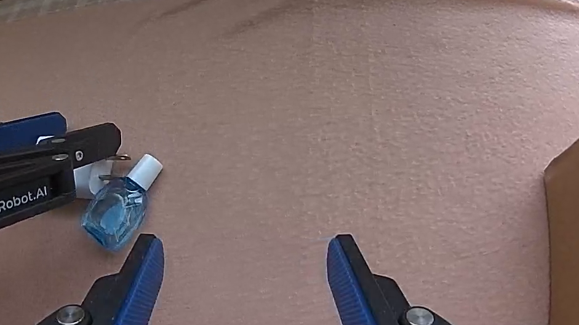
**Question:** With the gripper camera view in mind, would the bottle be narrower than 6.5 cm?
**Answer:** Yep

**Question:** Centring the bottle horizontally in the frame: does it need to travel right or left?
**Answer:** Right

